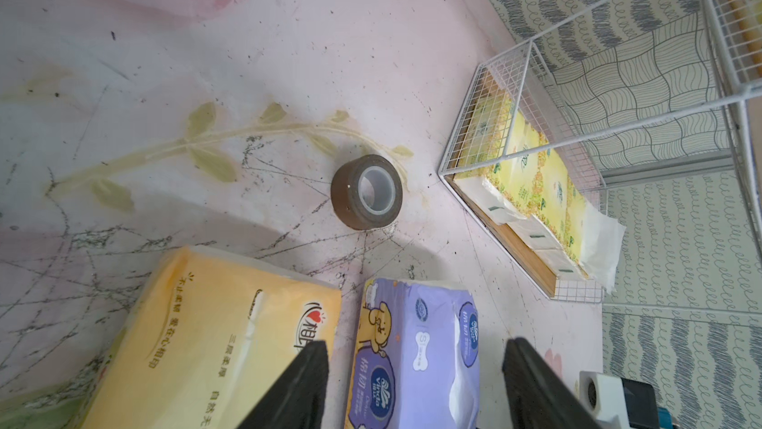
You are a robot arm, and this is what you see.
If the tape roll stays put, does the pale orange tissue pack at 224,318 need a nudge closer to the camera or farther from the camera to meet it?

farther

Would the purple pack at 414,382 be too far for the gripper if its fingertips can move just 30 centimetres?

Nope

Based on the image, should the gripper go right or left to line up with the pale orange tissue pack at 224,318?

left

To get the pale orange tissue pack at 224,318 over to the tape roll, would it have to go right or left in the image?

right

